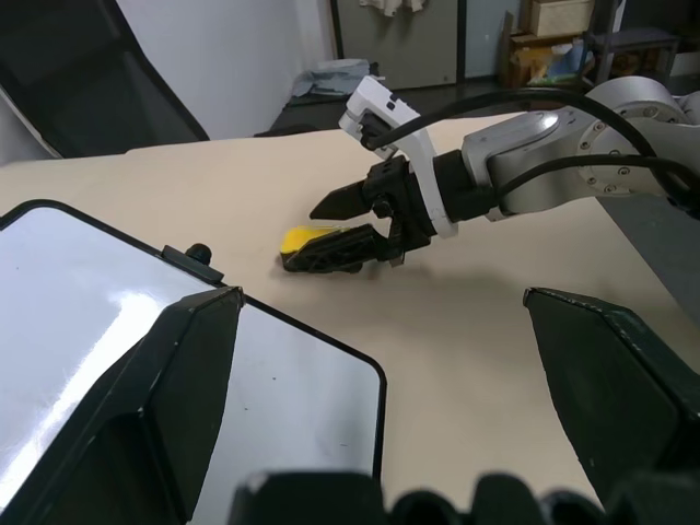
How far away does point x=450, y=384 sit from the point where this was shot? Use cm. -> Approx. 24.8 cm
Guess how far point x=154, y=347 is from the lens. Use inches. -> Approx. 2.6 in
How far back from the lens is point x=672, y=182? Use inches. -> Approx. 9.1 in
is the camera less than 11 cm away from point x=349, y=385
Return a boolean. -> False
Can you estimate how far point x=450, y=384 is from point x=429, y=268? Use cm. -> Approx. 10.7 cm
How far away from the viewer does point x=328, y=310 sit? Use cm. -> Approx. 31.4 cm
